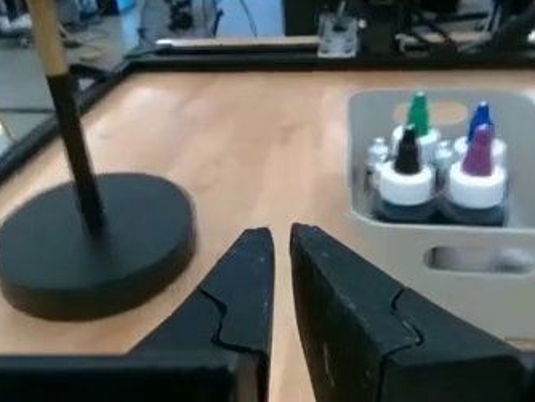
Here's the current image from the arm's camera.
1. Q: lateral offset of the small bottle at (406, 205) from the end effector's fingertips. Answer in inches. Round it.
right 3 in
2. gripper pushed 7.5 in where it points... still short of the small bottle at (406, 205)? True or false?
false
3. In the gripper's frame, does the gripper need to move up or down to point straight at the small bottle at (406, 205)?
down
